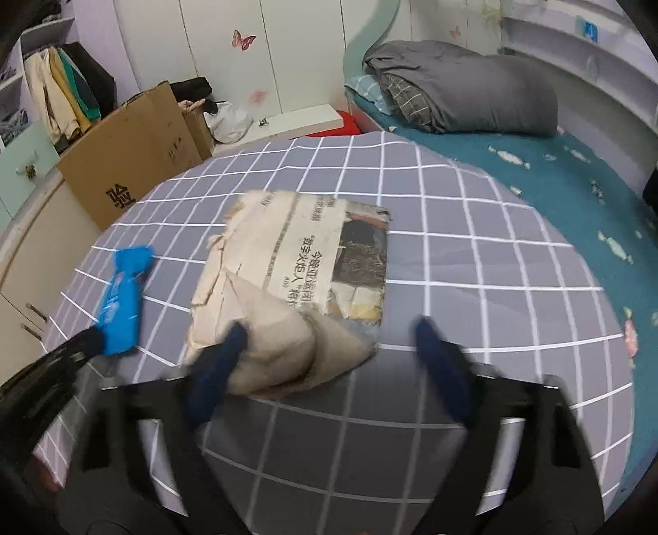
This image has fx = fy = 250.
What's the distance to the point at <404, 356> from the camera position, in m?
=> approximately 0.109 meters
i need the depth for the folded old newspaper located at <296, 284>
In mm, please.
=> approximately 127 millimeters
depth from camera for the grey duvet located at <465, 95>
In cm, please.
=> approximately 66.7 centimeters
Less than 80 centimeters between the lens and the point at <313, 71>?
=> nope
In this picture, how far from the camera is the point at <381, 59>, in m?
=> approximately 0.912 meters
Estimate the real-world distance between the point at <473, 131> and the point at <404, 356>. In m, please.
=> approximately 0.999 meters
